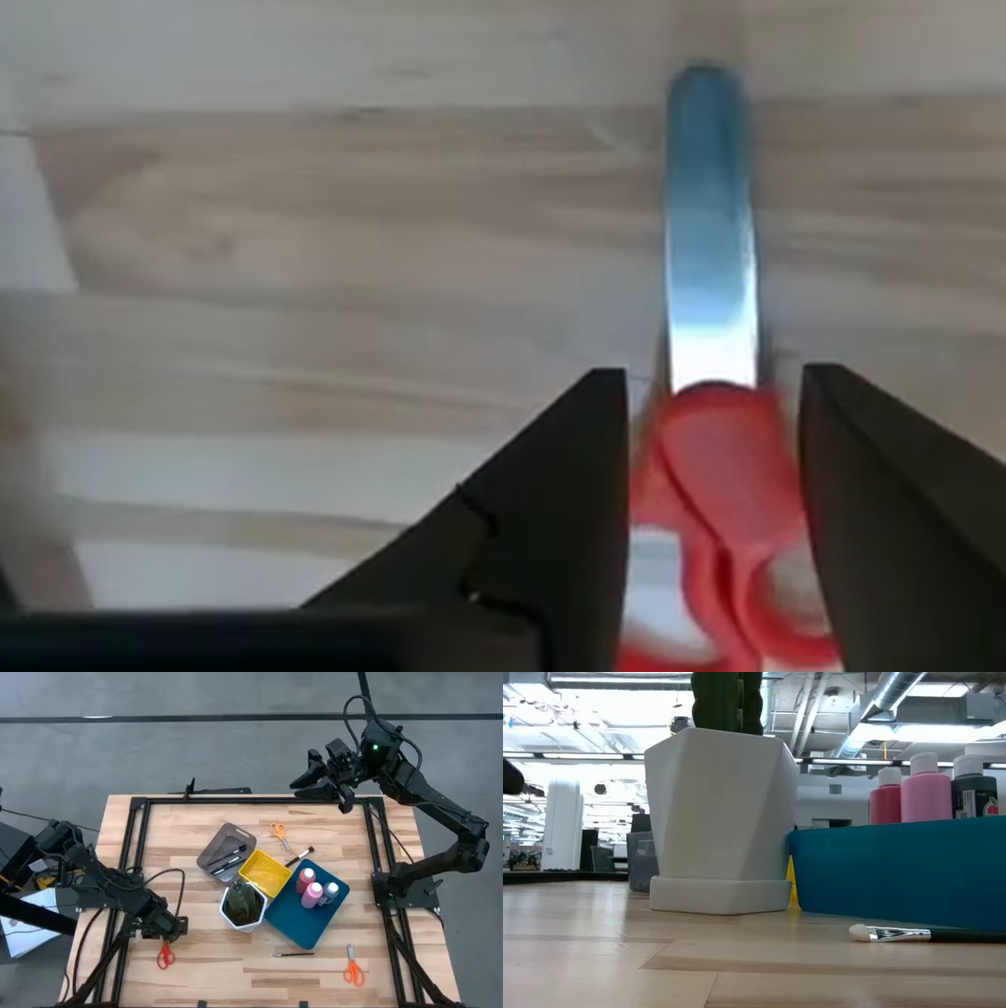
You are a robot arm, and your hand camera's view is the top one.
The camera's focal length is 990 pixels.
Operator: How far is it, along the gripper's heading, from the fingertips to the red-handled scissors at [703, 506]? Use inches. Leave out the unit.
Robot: 0.6
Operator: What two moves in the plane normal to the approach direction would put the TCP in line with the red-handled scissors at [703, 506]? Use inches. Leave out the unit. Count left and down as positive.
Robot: (0.0, 0.9)
